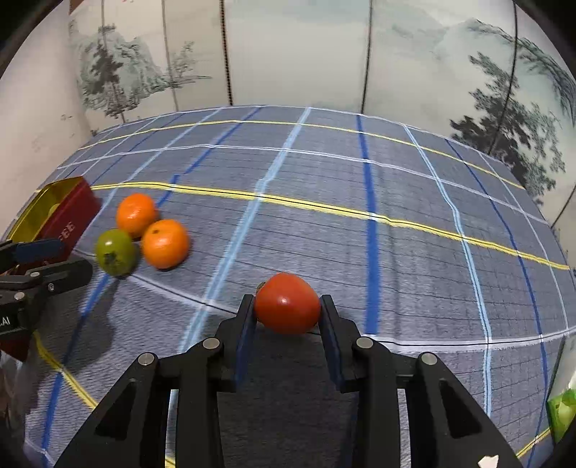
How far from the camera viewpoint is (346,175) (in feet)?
0.746

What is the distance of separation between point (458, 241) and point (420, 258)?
0.060 meters

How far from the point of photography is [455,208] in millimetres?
197

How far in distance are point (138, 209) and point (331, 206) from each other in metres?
0.171

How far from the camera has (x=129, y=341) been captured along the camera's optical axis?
0.113 meters

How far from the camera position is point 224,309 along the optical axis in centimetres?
13.3

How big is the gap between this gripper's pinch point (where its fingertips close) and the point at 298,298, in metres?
0.030

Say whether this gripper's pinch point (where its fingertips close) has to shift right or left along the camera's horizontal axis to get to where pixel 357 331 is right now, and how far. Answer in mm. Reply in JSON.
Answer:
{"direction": "right", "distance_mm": 29}

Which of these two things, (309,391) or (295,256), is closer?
(309,391)

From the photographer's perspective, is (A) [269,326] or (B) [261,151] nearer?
(A) [269,326]

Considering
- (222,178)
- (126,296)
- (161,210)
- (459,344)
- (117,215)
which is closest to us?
(459,344)

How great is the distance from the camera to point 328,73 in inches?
22.54

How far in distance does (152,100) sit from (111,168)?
104.4cm

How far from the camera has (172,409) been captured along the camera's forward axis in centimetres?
8.6

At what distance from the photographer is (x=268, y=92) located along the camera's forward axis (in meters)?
0.671

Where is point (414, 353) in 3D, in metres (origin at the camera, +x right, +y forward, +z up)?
(0.079, 0.107, -0.067)

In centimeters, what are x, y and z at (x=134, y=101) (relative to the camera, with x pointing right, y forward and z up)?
(-93.0, 90.4, 87.7)

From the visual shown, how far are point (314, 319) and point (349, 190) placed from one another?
148mm

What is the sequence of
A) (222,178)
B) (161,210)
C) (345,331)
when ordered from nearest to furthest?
(345,331)
(161,210)
(222,178)

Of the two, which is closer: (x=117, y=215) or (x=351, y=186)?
(x=117, y=215)

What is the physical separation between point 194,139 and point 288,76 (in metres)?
0.530

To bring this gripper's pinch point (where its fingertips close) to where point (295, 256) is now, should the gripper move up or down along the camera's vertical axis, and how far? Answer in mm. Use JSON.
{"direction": "up", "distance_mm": 28}

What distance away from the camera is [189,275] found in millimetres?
149

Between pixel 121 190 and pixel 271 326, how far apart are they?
270 millimetres

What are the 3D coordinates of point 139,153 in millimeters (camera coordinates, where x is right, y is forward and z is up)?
(-259, 305, 160)

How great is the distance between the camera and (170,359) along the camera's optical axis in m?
0.069

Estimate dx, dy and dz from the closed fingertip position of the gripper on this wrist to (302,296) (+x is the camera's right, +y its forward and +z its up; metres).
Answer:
(0.007, -0.026, 0.012)
